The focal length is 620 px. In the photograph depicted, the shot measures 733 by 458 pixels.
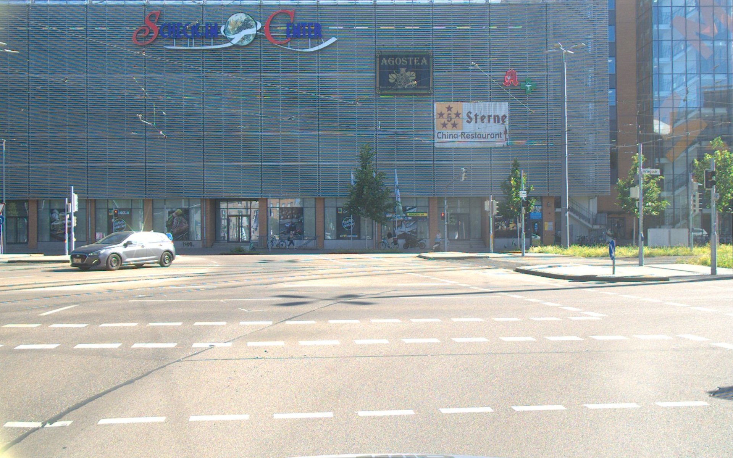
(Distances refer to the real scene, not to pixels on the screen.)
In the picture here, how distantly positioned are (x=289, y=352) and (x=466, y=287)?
8.70 m

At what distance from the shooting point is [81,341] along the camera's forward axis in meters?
8.03

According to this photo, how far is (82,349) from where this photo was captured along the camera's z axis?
24.8 feet

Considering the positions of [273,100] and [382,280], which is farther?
[273,100]

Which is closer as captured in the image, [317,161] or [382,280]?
[382,280]

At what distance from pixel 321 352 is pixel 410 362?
3.89 feet

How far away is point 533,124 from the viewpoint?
5788 cm

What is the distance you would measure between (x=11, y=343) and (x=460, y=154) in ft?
171

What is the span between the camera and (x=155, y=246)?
25.3 metres

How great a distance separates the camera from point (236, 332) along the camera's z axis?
887 centimetres

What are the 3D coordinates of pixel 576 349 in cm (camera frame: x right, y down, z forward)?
(260, 151, 785)

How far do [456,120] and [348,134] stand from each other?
10215 millimetres

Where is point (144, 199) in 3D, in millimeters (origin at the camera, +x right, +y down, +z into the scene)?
(-21427, -2311, 57807)

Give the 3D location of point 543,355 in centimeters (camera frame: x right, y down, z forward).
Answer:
(203, 149, 736)

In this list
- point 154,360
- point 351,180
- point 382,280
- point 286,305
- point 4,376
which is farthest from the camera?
point 351,180

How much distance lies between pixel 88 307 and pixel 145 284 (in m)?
5.07

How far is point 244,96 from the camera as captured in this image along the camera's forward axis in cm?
6707

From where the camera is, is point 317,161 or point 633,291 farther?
point 317,161

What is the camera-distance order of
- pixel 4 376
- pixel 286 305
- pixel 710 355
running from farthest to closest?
pixel 286 305 > pixel 710 355 > pixel 4 376

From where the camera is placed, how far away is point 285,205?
191 ft

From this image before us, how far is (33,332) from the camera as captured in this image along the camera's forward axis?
8.64 m

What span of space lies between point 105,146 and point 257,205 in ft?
48.5

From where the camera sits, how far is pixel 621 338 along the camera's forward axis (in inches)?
339
